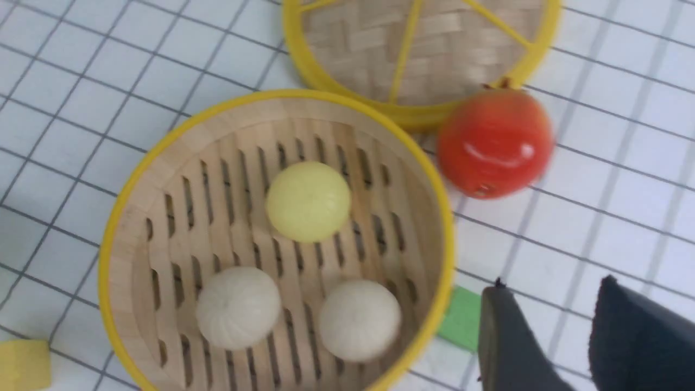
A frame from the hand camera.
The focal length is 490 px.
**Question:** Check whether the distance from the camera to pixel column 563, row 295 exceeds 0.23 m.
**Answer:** yes

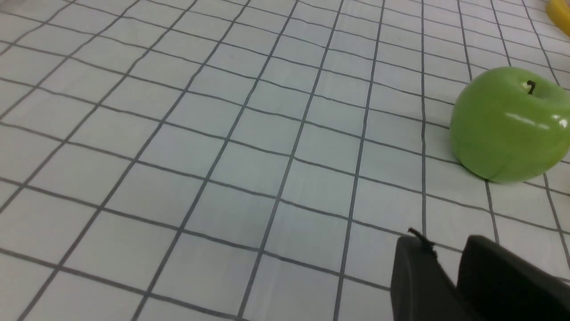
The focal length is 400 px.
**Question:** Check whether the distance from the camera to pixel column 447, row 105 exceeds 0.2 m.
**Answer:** yes

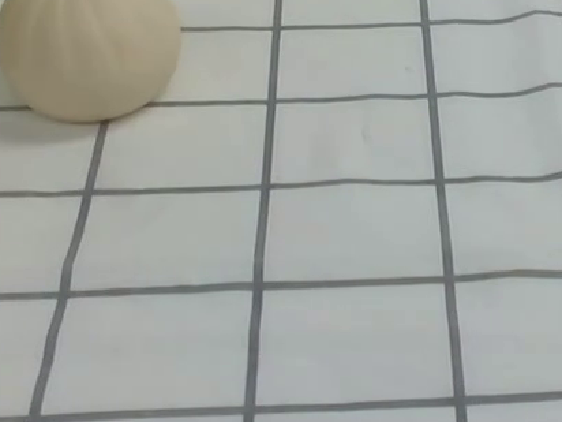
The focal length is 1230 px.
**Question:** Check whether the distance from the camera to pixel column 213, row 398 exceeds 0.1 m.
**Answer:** yes

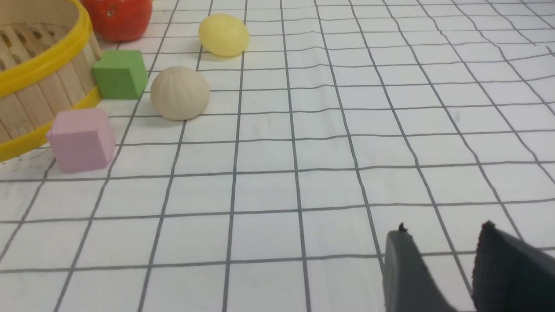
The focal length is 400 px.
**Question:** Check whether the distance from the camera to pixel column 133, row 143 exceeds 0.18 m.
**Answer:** yes

